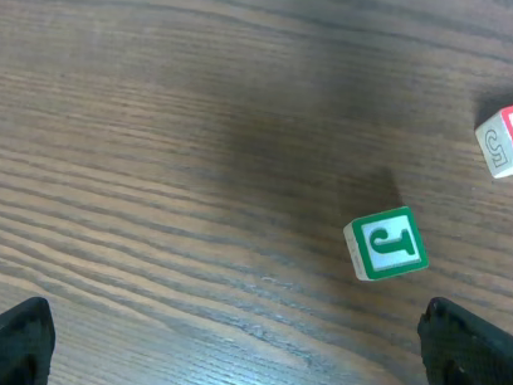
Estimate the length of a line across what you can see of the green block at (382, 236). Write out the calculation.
Real span: about 2.9 cm
Edges: (377, 214), (393, 275)
Apparent span = sqrt((393 - 377)^2 + (275 - 214)^2) = 63 px
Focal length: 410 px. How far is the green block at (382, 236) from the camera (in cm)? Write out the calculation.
Distance = focal length * real span / apparent span = 410 * 2.9 / 63 = 18.9 cm
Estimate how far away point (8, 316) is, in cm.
8.3
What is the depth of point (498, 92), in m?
0.234
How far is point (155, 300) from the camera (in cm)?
23.4
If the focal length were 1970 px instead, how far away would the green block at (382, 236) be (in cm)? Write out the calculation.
Distance = focal length * real span / apparent span = 1970 * 2.9 / 63 = 90.7 cm
